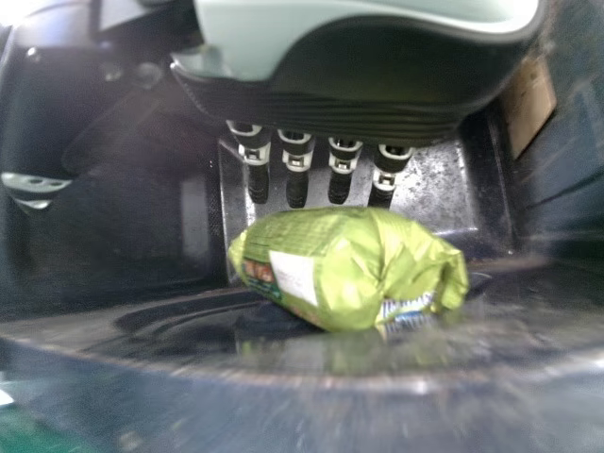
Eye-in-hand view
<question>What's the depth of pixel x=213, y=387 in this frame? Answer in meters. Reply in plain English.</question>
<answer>The camera sees pixel x=213, y=387 at a depth of 0.073 meters.</answer>
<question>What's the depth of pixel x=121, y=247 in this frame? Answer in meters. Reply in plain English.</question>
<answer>The camera sees pixel x=121, y=247 at a depth of 0.262 meters.</answer>
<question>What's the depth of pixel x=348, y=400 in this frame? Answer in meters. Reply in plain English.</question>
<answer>The camera sees pixel x=348, y=400 at a depth of 0.063 meters.</answer>
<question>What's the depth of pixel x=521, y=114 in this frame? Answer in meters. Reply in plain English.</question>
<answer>The camera sees pixel x=521, y=114 at a depth of 0.198 meters.</answer>
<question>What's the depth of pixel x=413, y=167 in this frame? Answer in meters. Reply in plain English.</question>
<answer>The camera sees pixel x=413, y=167 at a depth of 0.351 meters.</answer>
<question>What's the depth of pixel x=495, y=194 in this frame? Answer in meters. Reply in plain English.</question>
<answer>The camera sees pixel x=495, y=194 at a depth of 0.313 meters.</answer>
